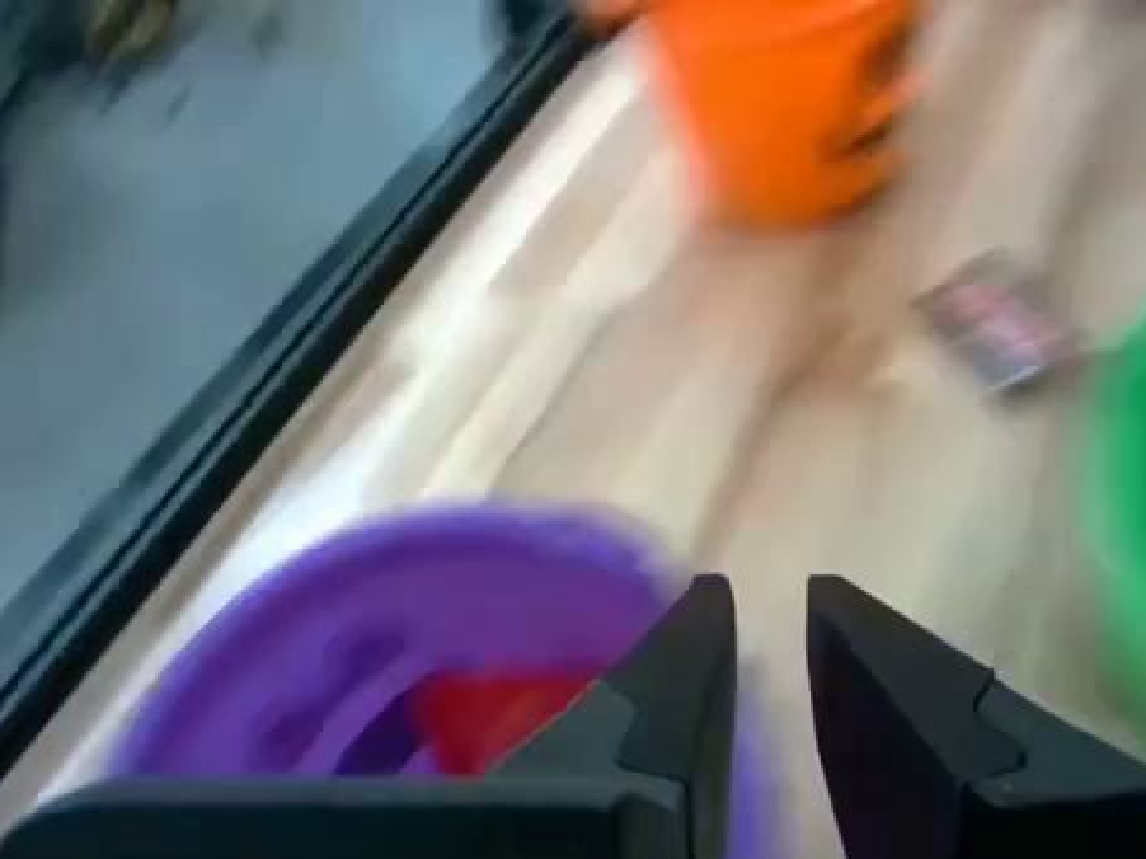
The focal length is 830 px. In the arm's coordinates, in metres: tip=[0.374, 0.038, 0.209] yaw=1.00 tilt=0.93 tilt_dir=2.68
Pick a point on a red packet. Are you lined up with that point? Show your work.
Red packet: pixel (494, 717)
Spot straight below the gripper: (812, 847)
Gap right in the image ≈ -0.104 m
Gap up in the image ≈ 0.036 m
Image right, in the arm's axes = (cos(yaw), sin(yaw)) = (cos(1.00), sin(1.00)) = (0.540, 0.841)
Image up, in the arm's axes = (-sin(yaw), cos(yaw)) = (-0.841, 0.540)
Move = gap right × image right + gap up × image up = -0.104 × (0.540, 0.841) + 0.036 × (-0.841, 0.540) = (-0.086, -0.068) m
Target = tip + move = (0.374, 0.038) + (-0.086, -0.068) = (0.288, -0.030) m
Distance to move = √((-0.086)² + (-0.068)²) = 0.110 m
Lined up (within 0.02 m)? 0.110 ≥ 0.02, so no
